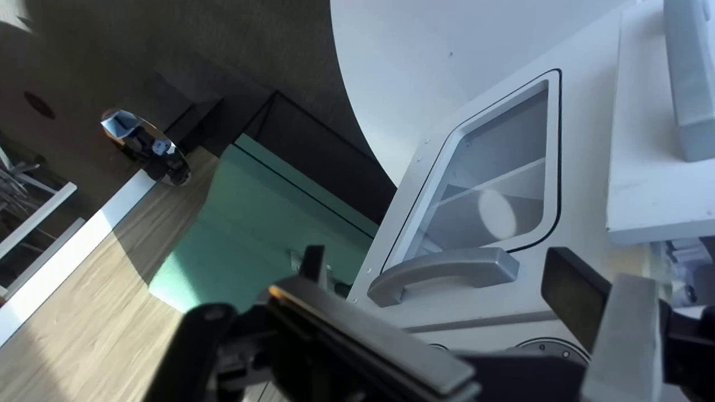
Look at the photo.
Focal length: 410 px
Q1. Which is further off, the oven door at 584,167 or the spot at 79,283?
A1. The spot at 79,283 is deeper.

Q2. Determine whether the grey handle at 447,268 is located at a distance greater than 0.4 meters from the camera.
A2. no

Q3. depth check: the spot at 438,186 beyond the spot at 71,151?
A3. no

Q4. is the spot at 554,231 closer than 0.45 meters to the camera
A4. yes

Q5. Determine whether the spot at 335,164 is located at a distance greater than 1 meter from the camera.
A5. yes

